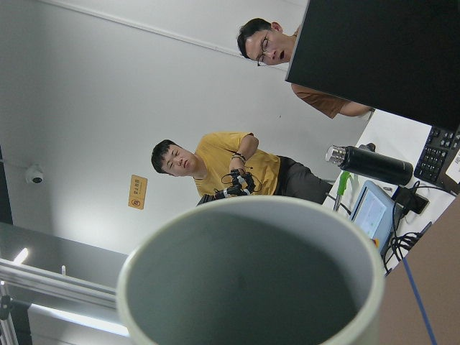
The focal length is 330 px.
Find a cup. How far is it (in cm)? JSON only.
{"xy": [254, 269], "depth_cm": 14.3}
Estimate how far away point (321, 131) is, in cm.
256.6
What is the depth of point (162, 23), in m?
2.228
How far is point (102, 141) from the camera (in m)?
2.680
